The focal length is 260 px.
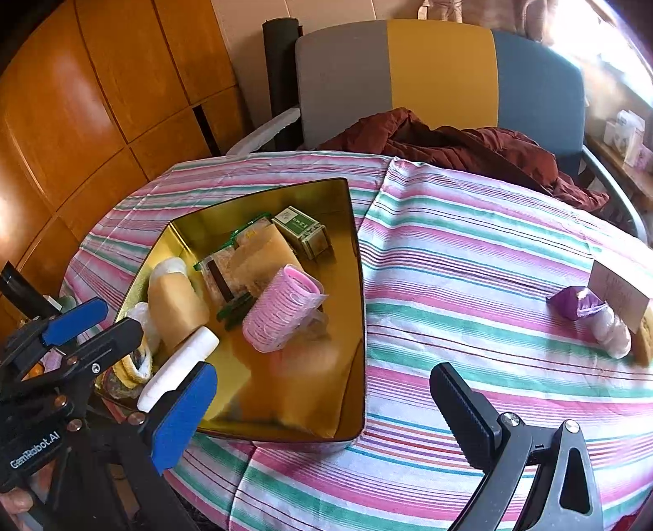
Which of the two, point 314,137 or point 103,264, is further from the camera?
point 314,137

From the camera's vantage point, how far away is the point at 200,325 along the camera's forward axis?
21.0 cm

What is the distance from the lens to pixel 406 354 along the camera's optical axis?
0.638 feet

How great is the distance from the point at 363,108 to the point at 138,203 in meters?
0.818

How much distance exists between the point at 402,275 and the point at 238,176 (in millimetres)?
407

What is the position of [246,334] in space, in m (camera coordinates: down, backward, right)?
(0.053, -0.188, -0.062)

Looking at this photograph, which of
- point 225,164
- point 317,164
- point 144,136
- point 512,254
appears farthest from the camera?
point 144,136

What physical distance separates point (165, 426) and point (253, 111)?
1582 mm

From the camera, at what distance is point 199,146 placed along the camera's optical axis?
1.035 m

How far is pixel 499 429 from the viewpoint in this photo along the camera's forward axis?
0.179ft

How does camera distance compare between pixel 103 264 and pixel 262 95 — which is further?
pixel 262 95

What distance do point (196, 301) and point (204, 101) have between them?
4.018ft

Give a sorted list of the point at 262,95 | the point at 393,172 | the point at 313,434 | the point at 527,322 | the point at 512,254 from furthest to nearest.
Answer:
the point at 262,95 > the point at 393,172 > the point at 512,254 > the point at 527,322 > the point at 313,434

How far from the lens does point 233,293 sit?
0.249 m

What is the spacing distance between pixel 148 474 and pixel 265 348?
0.500ft

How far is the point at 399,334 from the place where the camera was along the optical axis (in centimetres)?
20.8

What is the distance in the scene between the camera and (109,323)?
0.953 feet

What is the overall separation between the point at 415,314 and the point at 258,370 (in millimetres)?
151

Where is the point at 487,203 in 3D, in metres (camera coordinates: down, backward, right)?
(-0.095, -0.311, 0.231)

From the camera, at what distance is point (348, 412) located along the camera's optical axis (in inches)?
6.90

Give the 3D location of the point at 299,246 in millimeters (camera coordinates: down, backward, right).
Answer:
(-20, -276, -29)

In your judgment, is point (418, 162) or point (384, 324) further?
point (418, 162)

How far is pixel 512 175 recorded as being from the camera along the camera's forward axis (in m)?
0.375
